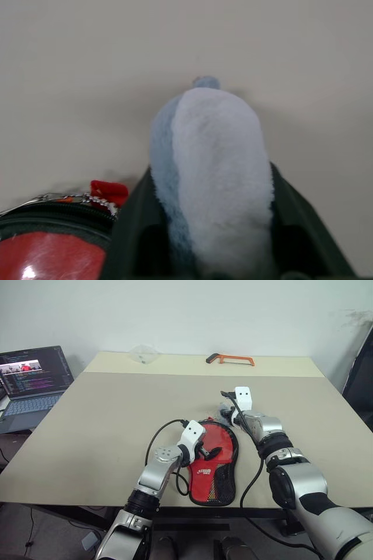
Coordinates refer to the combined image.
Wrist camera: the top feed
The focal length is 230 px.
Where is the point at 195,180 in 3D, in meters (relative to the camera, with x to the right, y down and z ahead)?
(0.003, 0.011, 0.063)

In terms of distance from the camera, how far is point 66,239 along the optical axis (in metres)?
0.122

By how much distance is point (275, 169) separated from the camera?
0.074 meters

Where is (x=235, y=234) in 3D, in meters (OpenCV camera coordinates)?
(0.014, 0.025, 0.060)

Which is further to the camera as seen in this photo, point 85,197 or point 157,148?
point 85,197

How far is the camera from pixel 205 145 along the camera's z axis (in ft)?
0.215

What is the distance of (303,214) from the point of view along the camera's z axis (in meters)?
0.060

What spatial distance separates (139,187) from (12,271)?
0.106m

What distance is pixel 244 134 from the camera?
2.72 inches

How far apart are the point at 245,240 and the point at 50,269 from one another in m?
0.112

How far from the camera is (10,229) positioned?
0.126 metres

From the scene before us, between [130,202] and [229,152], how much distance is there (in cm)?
3.2

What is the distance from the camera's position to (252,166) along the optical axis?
0.066 meters

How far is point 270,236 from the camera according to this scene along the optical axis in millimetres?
62

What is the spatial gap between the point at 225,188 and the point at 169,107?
34 millimetres

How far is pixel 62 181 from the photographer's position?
153 millimetres

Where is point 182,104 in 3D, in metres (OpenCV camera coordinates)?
(0.000, -0.011, 0.073)

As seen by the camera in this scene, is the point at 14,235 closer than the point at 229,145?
No

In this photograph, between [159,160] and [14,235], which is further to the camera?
[14,235]
